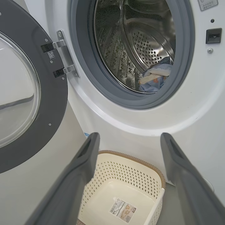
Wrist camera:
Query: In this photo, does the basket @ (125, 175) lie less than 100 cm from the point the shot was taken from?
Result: Yep.
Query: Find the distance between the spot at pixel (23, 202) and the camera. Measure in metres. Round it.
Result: 0.59 m.
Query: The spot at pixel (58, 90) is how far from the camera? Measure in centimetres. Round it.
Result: 47 cm.
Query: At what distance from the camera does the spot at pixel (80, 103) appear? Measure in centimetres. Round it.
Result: 55 cm.
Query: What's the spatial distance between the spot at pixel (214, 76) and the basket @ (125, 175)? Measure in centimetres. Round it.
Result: 42 cm.
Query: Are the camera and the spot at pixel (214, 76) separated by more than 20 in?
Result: Nope.
